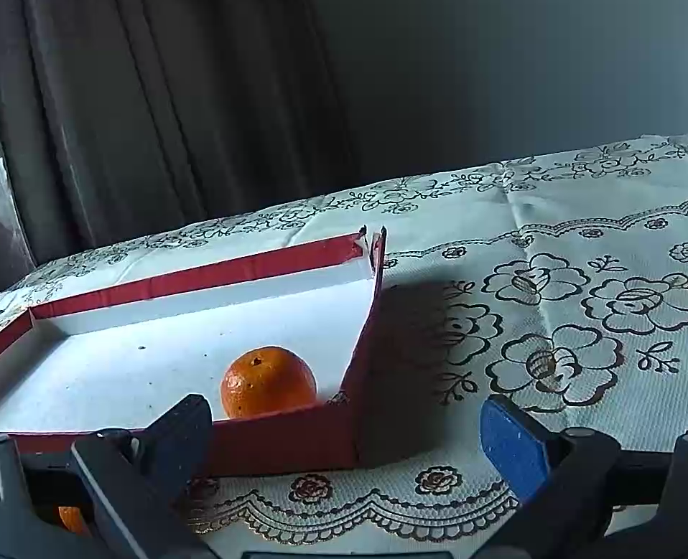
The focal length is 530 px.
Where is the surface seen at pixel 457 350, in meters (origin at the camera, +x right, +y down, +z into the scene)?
(0.059, 0.037, 0.275)

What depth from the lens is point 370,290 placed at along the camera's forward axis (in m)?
0.361

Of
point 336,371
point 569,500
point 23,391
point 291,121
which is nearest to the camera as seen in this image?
point 569,500

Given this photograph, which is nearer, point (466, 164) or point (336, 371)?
point (336, 371)

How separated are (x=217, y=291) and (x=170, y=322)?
0.044 m

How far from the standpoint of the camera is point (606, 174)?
478 millimetres

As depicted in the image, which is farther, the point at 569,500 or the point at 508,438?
the point at 508,438

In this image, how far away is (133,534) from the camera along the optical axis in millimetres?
62

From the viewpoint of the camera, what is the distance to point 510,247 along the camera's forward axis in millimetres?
372

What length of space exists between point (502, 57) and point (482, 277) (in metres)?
0.908

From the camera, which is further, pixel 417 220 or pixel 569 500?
pixel 417 220

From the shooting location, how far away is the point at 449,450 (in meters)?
0.208

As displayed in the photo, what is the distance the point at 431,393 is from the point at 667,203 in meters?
0.278

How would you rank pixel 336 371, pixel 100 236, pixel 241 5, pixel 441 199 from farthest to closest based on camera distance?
pixel 241 5 → pixel 100 236 → pixel 441 199 → pixel 336 371

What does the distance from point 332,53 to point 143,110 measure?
1.860 ft

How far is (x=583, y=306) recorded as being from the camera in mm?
275

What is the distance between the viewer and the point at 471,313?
11.97 inches

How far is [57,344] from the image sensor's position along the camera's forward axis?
41.3 cm

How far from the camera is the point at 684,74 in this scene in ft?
2.844

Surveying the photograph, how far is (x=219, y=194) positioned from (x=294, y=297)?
2.413 feet

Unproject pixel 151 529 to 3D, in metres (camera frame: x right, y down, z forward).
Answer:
(-0.026, 0.034, 0.064)

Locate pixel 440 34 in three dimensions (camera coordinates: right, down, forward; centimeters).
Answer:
(21.9, -55.8, 112.1)

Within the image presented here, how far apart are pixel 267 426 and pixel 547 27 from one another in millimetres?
1080
